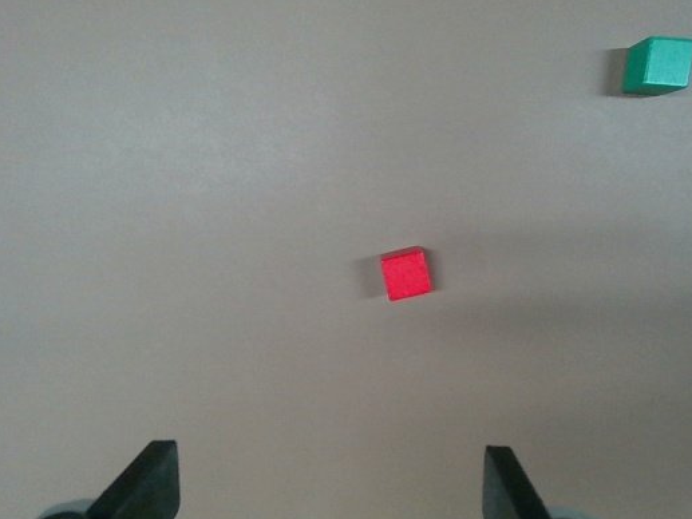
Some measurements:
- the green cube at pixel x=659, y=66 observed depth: 54.4 centimeters
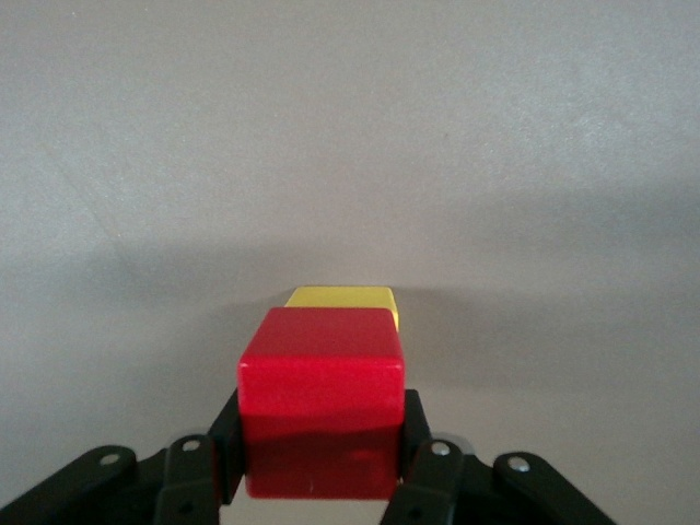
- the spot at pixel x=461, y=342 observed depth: 23.1 centimeters
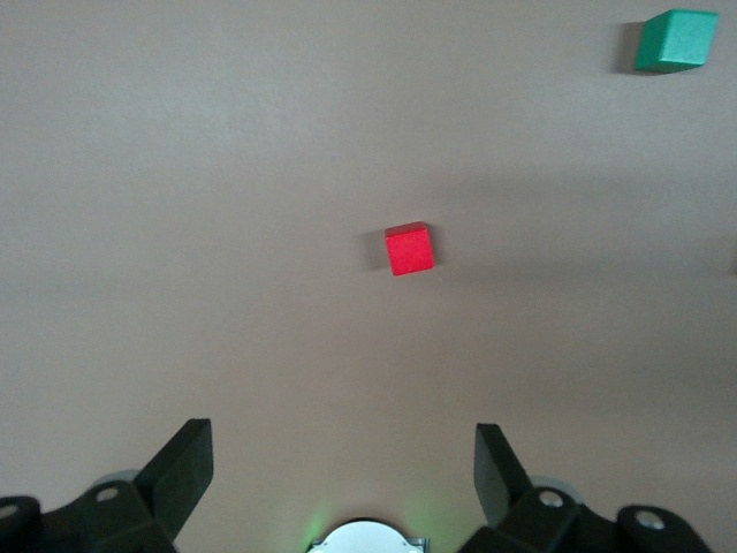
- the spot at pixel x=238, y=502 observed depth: 70.0 centimeters
